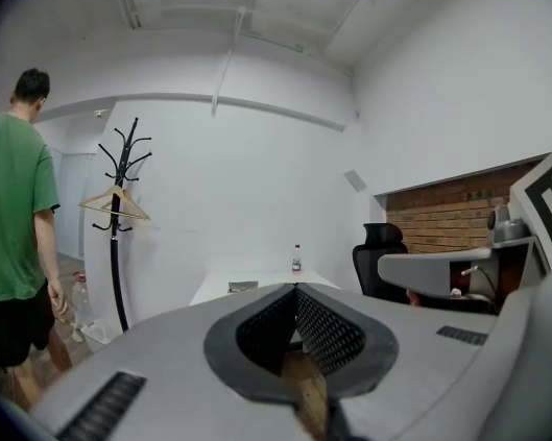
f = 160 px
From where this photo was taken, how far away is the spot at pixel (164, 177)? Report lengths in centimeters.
~109.6 centimeters

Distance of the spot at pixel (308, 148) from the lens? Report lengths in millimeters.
~1354 millimeters

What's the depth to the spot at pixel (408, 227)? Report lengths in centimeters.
~107.0 centimeters

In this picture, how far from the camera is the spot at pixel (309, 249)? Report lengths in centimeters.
~131.5 centimeters

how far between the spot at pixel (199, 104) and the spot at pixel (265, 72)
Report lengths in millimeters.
~750 millimeters

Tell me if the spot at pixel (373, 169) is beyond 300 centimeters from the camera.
No

